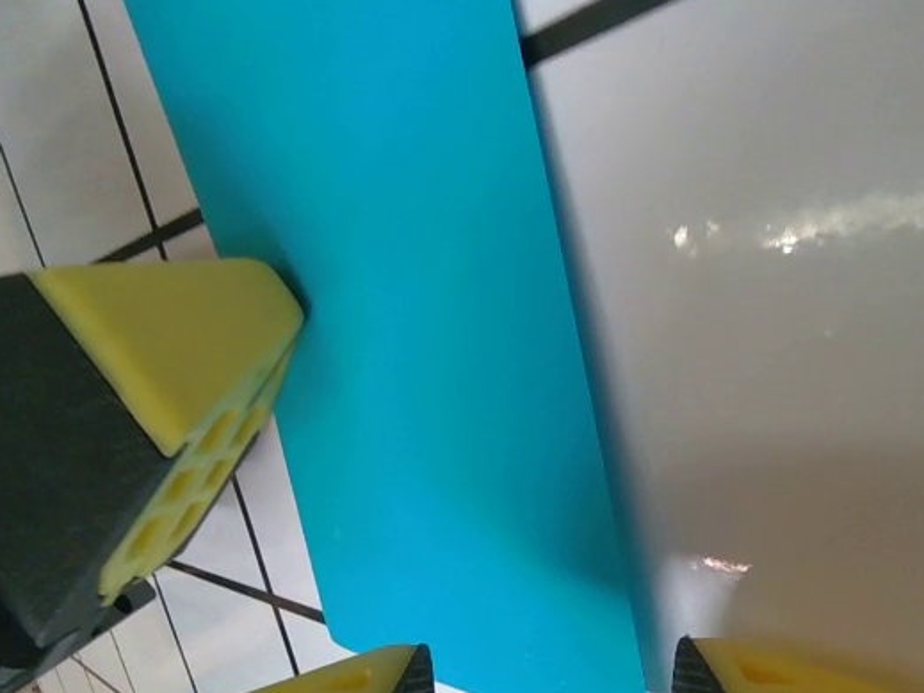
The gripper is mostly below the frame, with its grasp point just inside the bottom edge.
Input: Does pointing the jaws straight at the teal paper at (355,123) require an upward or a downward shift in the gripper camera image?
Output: up
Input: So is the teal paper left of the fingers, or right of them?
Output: left
